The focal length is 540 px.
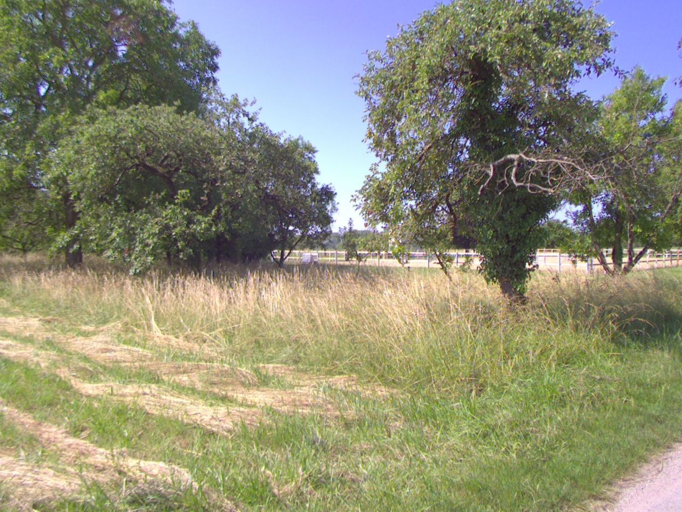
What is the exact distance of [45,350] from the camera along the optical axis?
8.24m

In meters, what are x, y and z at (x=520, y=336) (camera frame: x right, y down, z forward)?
(2.66, 1.14, 8.10)

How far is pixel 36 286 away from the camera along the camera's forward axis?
50.1 ft

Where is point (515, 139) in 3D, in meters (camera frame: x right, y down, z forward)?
(2.88, -1.86, 9.00)

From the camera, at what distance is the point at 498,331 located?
8.69m

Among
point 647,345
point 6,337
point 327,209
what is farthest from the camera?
point 327,209

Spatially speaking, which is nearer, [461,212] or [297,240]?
[461,212]

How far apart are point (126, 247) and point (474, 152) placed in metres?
9.02

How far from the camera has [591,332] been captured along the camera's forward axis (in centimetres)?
826

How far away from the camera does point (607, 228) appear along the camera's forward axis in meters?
15.9

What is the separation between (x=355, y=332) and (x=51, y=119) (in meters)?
14.7

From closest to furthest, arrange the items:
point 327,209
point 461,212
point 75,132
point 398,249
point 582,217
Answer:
point 461,212, point 75,132, point 582,217, point 398,249, point 327,209

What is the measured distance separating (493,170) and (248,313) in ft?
14.3

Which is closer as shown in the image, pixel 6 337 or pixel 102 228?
pixel 6 337

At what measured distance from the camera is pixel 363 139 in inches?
368

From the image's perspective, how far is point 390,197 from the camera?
33.1 ft

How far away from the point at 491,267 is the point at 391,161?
2560mm

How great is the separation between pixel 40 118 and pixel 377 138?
14348 millimetres

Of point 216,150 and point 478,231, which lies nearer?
point 478,231

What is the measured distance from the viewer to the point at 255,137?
15.0m

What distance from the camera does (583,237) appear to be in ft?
51.8

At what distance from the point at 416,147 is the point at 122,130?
7954 mm

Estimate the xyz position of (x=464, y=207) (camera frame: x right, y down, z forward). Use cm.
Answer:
(268, -101, 1184)
